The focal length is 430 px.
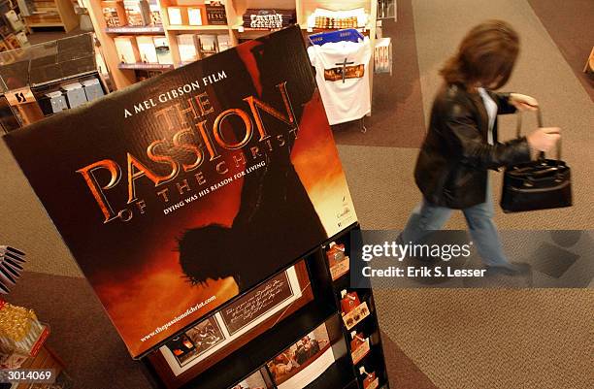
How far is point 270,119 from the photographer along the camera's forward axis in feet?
3.43

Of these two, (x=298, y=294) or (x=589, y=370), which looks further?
(x=589, y=370)

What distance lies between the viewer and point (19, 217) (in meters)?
3.55

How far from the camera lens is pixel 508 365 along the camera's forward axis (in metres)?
2.23

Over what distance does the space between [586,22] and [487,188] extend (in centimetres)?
550

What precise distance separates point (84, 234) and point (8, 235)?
3134 millimetres

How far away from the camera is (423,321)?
2.45 metres

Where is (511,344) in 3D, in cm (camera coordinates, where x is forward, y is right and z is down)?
(231, 116, 82)

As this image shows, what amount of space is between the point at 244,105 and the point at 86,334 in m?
2.23

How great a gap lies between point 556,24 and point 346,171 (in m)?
4.52

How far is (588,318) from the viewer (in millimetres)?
2400

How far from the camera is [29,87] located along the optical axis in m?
3.40

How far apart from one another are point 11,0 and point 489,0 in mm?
7799

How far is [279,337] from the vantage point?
1378 millimetres

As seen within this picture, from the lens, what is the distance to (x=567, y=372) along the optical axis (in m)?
2.17

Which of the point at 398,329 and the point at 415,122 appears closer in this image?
the point at 398,329

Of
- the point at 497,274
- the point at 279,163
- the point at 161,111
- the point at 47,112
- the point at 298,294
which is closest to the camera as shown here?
the point at 161,111

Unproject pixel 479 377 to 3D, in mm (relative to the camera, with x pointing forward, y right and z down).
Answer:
(2184, 939, 941)

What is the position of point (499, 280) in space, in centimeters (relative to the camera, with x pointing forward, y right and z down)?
(261, 124, 53)

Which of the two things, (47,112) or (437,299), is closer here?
(437,299)

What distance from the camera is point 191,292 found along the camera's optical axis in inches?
40.3

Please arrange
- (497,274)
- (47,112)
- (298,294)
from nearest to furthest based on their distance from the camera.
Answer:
(298,294), (497,274), (47,112)

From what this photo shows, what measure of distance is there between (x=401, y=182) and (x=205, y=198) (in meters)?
2.70
